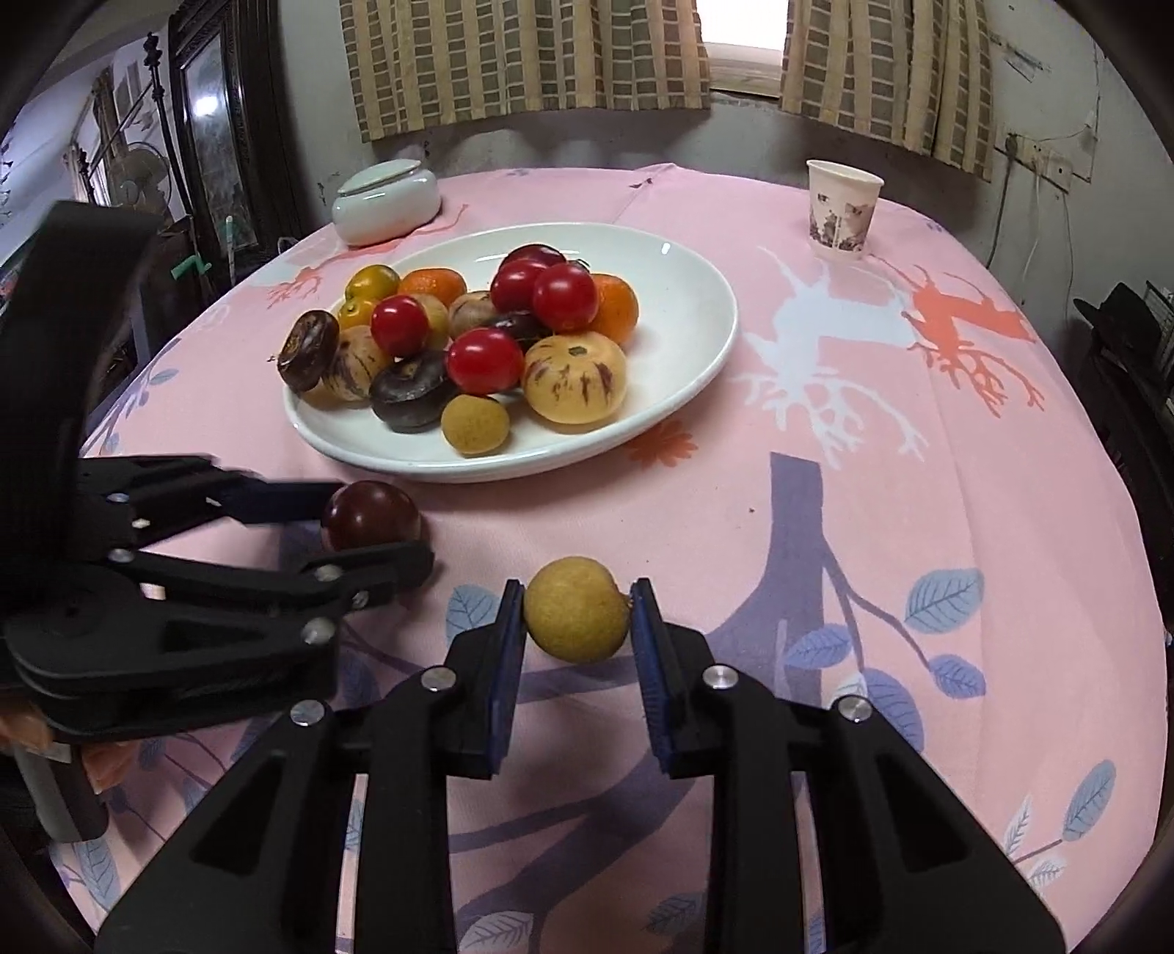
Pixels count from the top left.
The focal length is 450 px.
> Seen in the photo, is the small red tomato seen at x=483, y=362 positioned left or right of the white plate seen at x=687, y=329?
Left.
> Is the small red tomato seen at x=483, y=362 less broad than 1 centimeter? (Y/N)
N.
> Depth relative to the camera, the small red tomato seen at x=483, y=362 vs the small tan fruit seen at x=577, y=610: closer or farther?
Farther.
> So if the small tan fruit seen at x=577, y=610 were to go to where the white plate seen at x=687, y=329 is, what's that move in the camera's left/right, up/down and forward/back?
Right by 5.9 centimeters, up by 11.3 centimeters, forward by 12.9 centimeters.
> Relative to the small red tomato seen at x=483, y=362, is the small tan fruit seen at x=577, y=610 up or down in the image?
Down.
